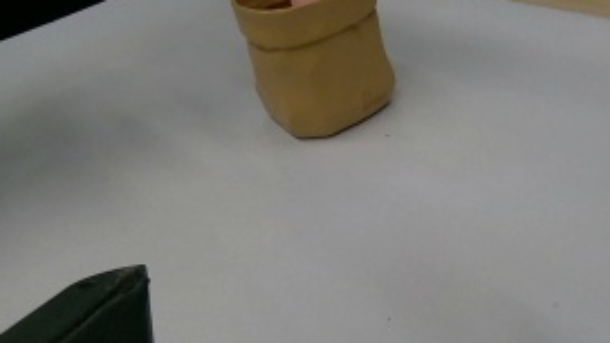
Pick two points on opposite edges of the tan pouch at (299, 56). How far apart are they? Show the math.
Actual span: about 7.5 cm
Opposite edges: (252, 67), (381, 38)
Apparent span = sqrt((381 - 252)^2 + (67 - 38)^2) = 132 px
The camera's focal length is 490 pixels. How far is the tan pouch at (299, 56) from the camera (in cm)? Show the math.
Distance = focal length * actual span / apparent span = 490 * 7.5 / 132 = 27.8 cm
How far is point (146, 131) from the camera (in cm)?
33.5
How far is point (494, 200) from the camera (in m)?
0.23
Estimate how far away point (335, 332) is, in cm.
19.5
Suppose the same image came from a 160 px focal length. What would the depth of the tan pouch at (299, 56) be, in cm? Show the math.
Distance = focal length * actual span / apparent span = 160 * 7.5 / 132 = 9.1 cm
